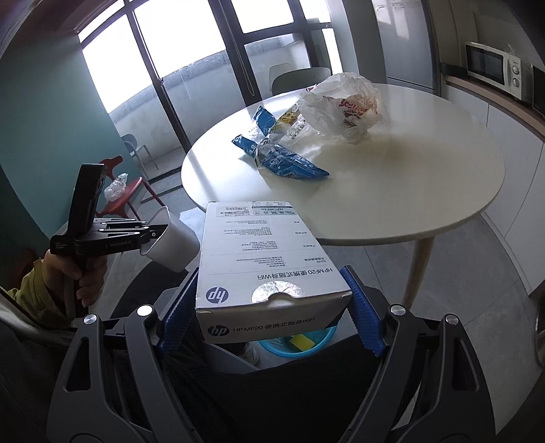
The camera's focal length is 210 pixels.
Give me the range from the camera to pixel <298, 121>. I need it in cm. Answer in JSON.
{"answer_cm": 33.0}
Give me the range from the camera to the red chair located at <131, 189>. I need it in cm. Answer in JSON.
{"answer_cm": 130.2}
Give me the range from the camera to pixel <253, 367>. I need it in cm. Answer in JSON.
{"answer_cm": 35.2}
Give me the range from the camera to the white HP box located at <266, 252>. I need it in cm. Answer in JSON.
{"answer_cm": 12.1}
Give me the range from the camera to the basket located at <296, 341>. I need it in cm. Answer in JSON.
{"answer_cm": 72.9}
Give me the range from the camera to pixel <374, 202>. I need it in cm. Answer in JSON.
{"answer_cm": 20.6}
